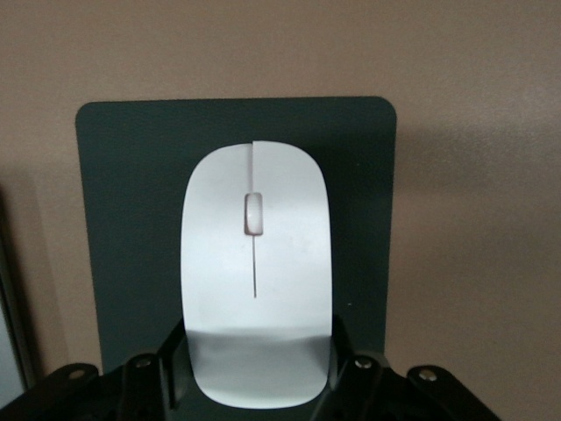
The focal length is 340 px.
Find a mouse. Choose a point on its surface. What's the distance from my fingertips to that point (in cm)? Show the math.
Where the fingertips would meet: pixel (261, 342), depth ≈ 16.4 cm
Mouse: pixel (256, 234), depth ≈ 12.4 cm
Forward = object depth - fingertip depth = 12.4 - 16.4 = -4.0 cm
Right of the fingertips ≈ 0.1 cm
Down from the fingertips ≈ -5.5 cm
Distance = √(forward² + right² + down²) = √((-4.0)² + 0.1² + (-5.5)²) = 6.8 cm
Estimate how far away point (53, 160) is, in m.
0.181
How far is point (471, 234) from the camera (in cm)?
17.5
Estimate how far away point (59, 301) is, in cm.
19.5
